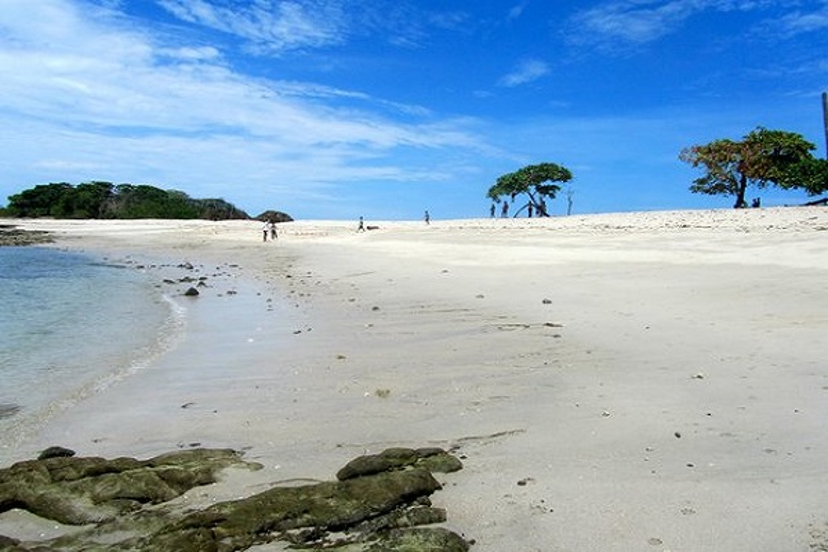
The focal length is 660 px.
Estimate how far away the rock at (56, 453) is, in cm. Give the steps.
Edges: (38, 456), (75, 453)
Physical size ≈ 25.9 cm
Size in the image = √((75 − 38)² + (456 − 453)²) = 37 px
Distance from the camera = focal length × physical size ÷ size in the image = 660 × 25.9 ÷ 37 = 462.0 cm
